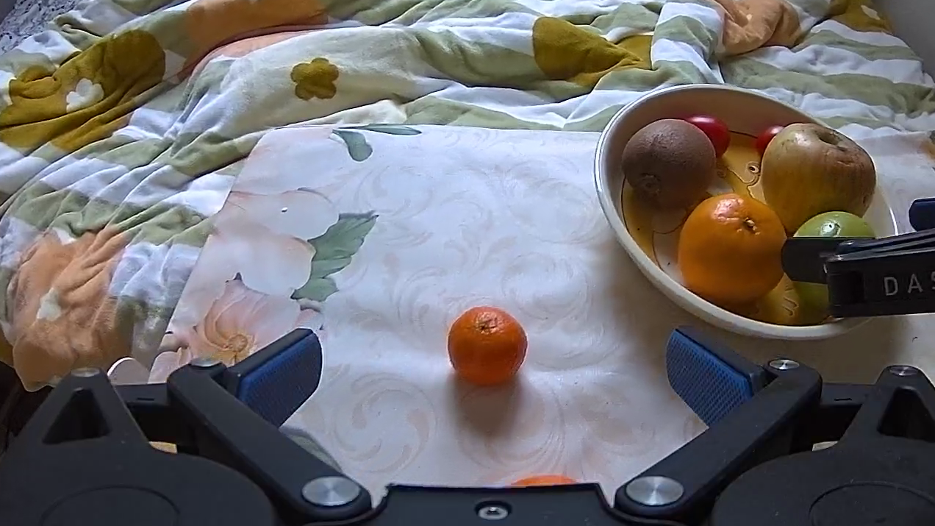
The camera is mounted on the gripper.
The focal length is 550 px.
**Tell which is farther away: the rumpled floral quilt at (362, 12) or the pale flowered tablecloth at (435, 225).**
My answer is the rumpled floral quilt.

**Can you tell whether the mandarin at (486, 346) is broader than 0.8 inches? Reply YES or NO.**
YES

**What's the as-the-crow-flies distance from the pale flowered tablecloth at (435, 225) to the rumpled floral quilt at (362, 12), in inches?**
I get 24.8 inches.

